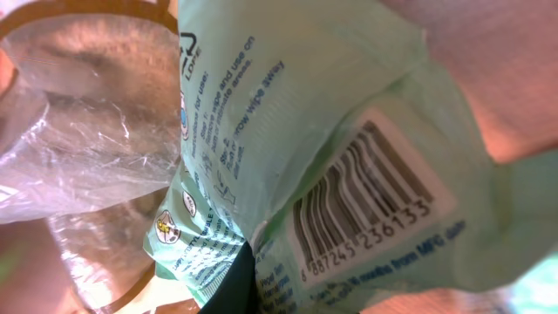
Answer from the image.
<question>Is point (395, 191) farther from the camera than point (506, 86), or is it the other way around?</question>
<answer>point (506, 86)</answer>
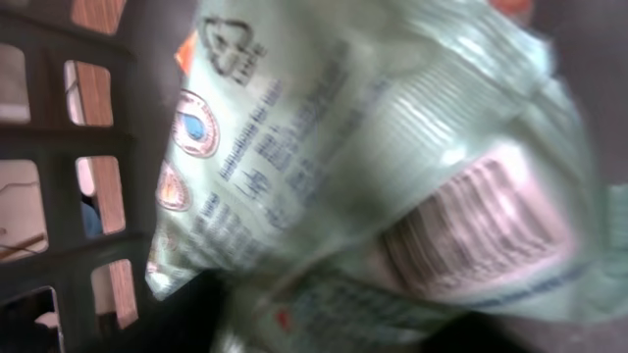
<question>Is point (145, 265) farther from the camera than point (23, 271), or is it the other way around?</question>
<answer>point (145, 265)</answer>
